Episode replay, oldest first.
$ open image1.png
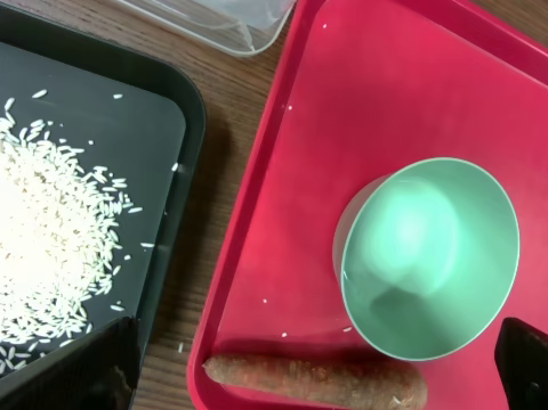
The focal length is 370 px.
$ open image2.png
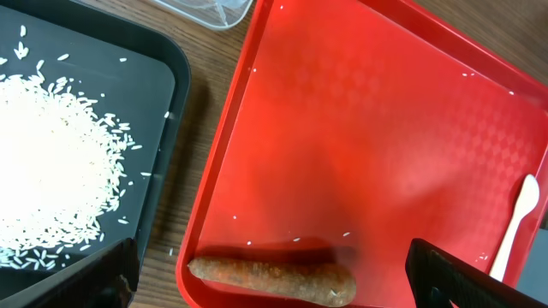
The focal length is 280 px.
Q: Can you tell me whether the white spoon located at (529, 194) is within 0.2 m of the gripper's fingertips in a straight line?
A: No.
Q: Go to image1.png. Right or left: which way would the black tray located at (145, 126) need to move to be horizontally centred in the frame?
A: Right.
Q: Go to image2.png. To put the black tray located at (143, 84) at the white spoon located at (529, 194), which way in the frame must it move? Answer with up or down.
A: Down.
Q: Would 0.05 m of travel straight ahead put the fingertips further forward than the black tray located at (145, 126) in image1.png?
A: No.
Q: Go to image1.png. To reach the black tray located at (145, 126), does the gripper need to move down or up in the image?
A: Up.
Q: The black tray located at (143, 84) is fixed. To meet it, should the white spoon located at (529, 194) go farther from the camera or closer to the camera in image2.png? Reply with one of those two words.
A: Closer.
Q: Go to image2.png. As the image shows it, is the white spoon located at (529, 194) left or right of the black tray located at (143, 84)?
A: Right.
